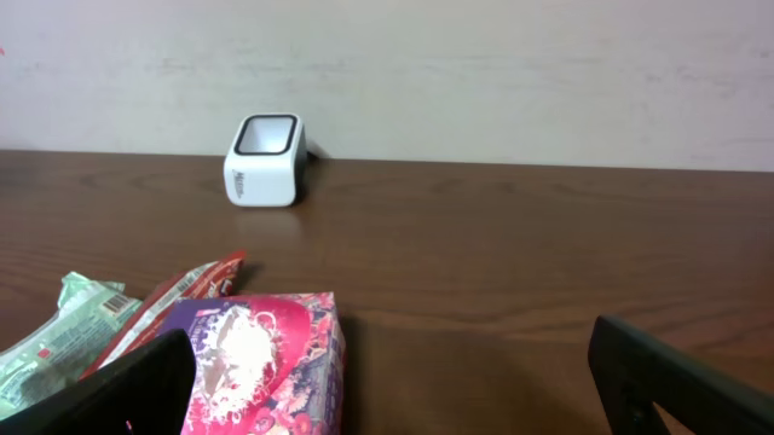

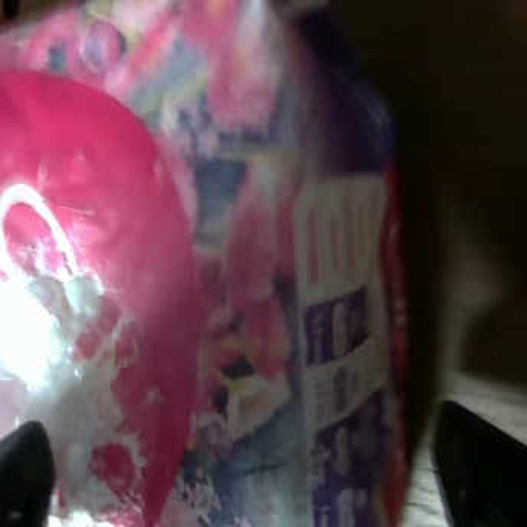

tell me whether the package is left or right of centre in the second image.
left
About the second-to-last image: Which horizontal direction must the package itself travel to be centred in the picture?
right
